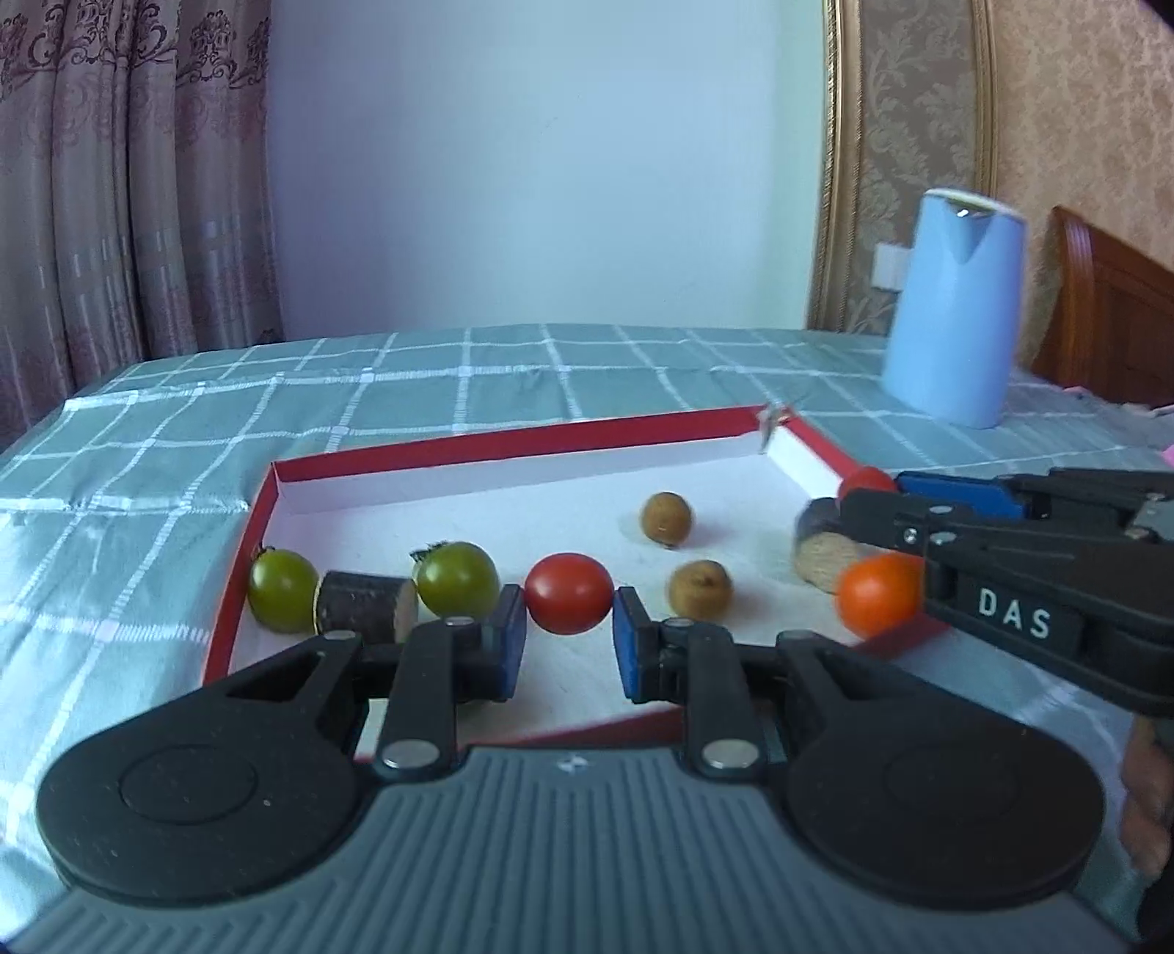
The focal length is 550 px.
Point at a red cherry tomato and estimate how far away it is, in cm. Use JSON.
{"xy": [569, 588], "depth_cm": 14.3}
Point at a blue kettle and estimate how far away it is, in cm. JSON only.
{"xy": [955, 326], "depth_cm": 42.8}
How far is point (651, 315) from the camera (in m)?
1.13
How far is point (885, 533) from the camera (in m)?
0.15
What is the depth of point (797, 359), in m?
0.58
